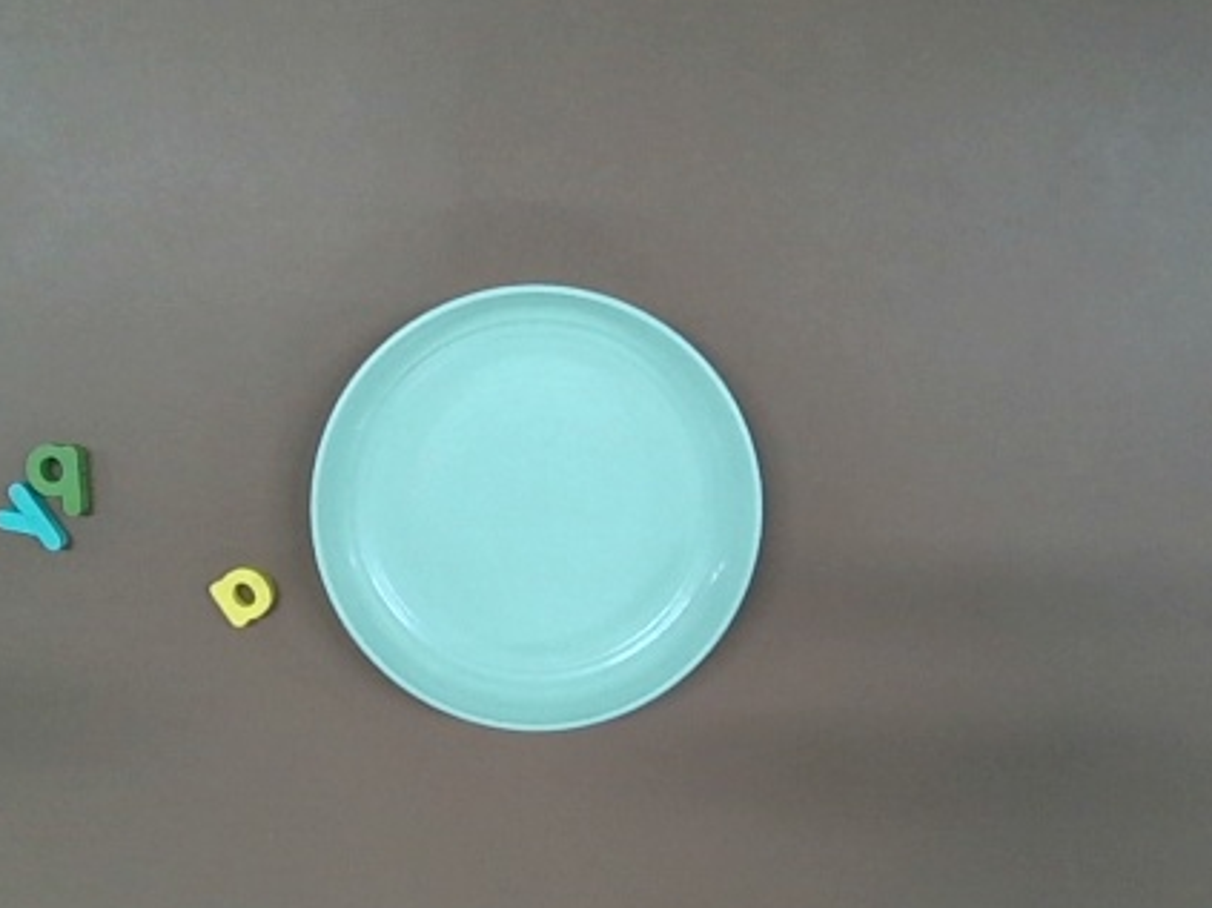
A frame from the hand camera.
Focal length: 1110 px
[INFO] the green plate width: 198 millimetres
[INFO] viewer distance to the green plate: 507 millimetres
